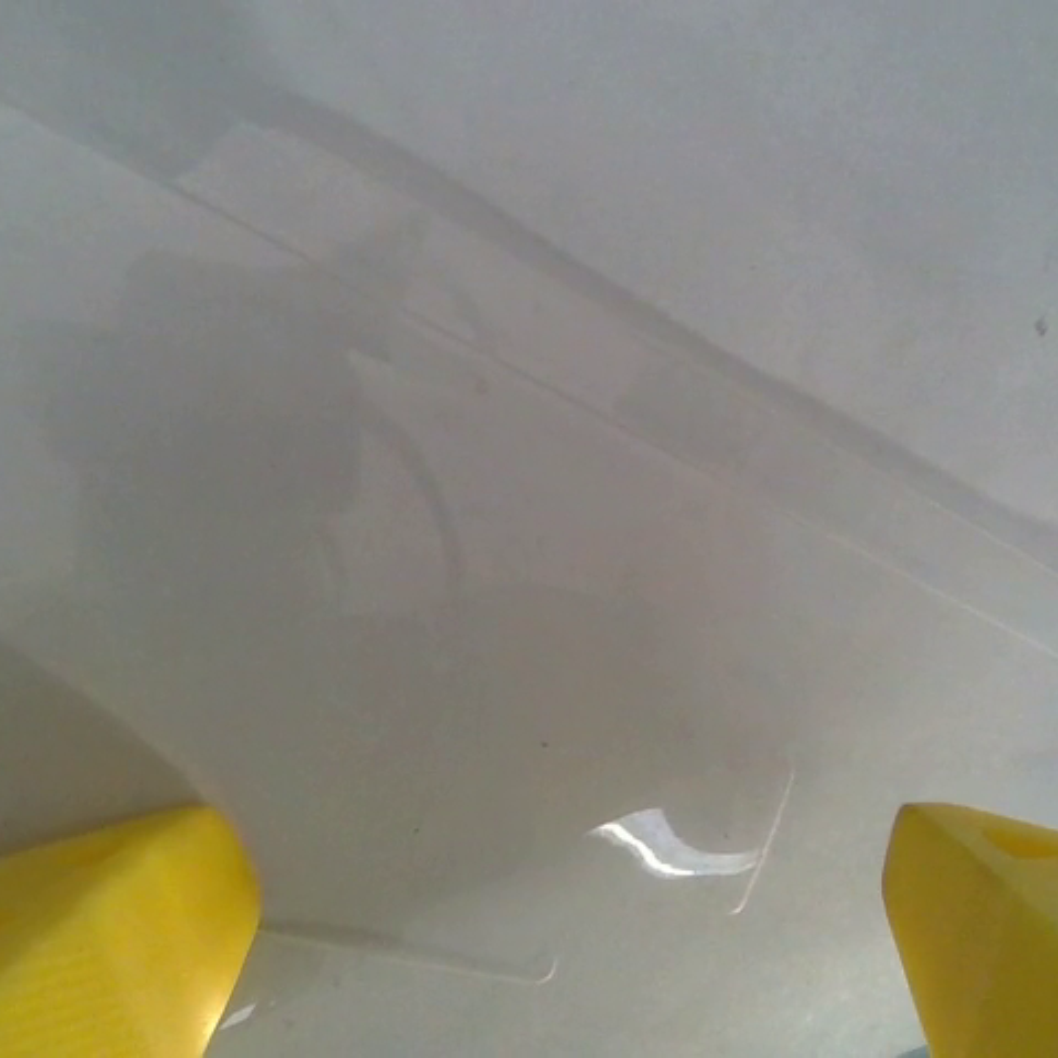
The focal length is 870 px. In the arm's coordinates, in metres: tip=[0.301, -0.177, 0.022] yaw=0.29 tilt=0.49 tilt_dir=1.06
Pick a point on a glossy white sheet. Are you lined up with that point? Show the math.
Glossy white sheet: pixel (556, 574)
Going straight down, the gripper lands at: (529, 827)
Error right in the picture: about 0.003 m
Error up in the picture: about 0.028 m
Picture right, in the arm's axes = (cos(yaw), sin(yaw)) = (cos(0.29), sin(0.29)) = (0.958, 0.286)
Picture up, in the arm's axes = (-sin(yaw), cos(yaw)) = (-0.286, 0.958)
Move = error right * picture right + error up * picture up = 0.003 * (0.958, 0.286) + 0.028 * (-0.286, 0.958) = (-0.005, 0.028) m
Target = tip + move = (0.301, -0.177) + (-0.005, 0.028) = (0.296, -0.149) m
Distance to move = sqrt((-0.005)^2 + 0.028^2) = 0.028 m
Lined up (within 0.02 m)? 0.028 >= 0.02, so no
